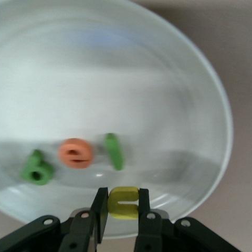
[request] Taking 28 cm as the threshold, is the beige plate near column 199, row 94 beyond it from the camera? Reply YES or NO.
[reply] NO
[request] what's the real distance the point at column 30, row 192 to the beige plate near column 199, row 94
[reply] 16.9 cm
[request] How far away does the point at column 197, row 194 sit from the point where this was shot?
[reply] 15.9 cm
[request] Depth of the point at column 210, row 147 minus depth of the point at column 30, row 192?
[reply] -5.0 cm
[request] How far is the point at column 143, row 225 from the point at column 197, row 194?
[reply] 7.0 cm
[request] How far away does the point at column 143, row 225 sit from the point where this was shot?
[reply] 10.8 cm
